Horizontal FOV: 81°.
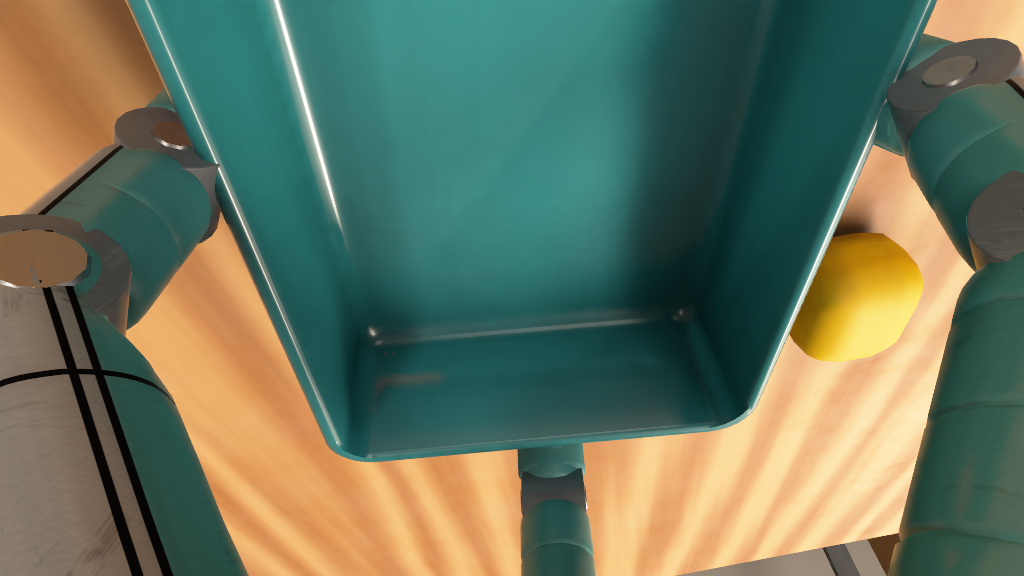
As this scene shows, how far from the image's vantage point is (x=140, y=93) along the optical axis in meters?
0.19

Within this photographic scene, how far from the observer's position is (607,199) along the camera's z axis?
15.5 cm

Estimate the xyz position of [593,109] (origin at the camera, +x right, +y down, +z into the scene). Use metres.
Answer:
(0.018, -0.040, 0.137)

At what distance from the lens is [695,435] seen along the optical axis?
413 millimetres

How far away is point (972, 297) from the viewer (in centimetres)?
6.4

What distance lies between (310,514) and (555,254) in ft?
1.12

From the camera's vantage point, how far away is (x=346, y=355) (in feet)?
0.53

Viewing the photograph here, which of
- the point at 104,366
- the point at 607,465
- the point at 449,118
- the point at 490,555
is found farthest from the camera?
the point at 490,555

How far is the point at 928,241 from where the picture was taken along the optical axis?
0.961 feet

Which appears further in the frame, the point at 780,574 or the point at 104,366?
the point at 780,574

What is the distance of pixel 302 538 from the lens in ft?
1.47

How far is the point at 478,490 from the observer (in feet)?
1.41

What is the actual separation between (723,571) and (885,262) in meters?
3.03

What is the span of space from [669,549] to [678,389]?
1.609 ft

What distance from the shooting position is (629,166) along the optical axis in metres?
0.15

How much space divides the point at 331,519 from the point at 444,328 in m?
0.31

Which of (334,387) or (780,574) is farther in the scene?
(780,574)

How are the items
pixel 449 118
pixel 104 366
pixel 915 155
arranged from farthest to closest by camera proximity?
pixel 449 118, pixel 915 155, pixel 104 366

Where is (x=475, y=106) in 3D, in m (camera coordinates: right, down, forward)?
(-0.008, -0.040, 0.134)

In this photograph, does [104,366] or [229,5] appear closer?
[104,366]

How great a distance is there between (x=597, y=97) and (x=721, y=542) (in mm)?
576

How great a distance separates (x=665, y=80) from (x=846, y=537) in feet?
2.22

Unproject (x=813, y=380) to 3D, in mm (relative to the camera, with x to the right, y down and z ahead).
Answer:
(189, 58, 379)
